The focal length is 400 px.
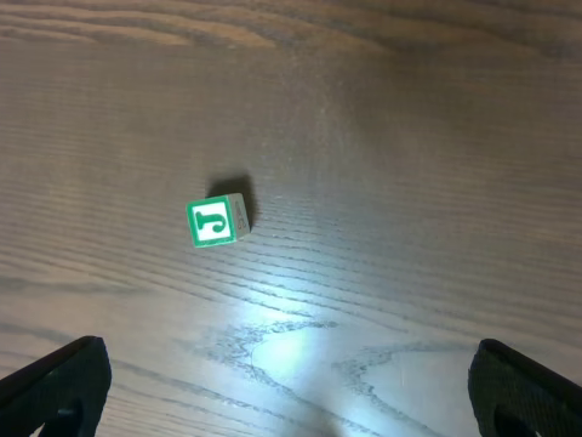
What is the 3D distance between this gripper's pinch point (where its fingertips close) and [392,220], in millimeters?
180

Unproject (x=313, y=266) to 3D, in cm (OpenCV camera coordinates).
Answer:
(1.5, 3.3, 27.2)

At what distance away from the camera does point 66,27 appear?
0.286 metres

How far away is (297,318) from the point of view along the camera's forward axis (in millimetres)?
278

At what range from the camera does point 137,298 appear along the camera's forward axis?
299 mm

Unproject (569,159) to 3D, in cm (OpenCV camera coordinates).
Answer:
(16.6, -3.5, 23.6)

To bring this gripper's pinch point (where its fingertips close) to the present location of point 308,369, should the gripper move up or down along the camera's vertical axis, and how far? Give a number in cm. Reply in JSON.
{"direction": "down", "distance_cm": 7.4}

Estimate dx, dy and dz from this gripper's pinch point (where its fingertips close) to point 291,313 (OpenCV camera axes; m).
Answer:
(0.003, 0.033, 0.183)

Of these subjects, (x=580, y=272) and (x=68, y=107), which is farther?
(x=68, y=107)

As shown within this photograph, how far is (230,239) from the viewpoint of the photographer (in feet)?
0.816

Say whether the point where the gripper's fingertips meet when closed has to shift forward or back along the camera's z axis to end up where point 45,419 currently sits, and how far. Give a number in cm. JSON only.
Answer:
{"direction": "back", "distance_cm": 2.3}

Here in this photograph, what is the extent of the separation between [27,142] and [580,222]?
0.391 m

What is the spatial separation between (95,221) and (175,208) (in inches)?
2.66

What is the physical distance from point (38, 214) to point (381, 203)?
26.4cm

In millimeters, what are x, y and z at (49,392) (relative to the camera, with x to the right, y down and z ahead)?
(-45, 33, 72)

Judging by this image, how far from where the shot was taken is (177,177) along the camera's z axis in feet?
0.928

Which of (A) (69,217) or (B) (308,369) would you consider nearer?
(B) (308,369)

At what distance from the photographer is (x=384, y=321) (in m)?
0.267

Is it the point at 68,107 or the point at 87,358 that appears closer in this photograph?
the point at 87,358

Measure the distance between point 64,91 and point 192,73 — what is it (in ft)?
0.338

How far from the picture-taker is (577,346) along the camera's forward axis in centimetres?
24.6

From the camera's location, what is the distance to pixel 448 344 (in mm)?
261

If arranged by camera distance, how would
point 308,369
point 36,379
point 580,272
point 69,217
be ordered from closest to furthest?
point 36,379 < point 580,272 < point 308,369 < point 69,217

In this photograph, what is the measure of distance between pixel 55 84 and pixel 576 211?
14.47 inches

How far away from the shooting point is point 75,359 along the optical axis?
81 mm

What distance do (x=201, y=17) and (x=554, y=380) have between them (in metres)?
0.279

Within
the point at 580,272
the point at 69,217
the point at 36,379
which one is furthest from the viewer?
the point at 69,217
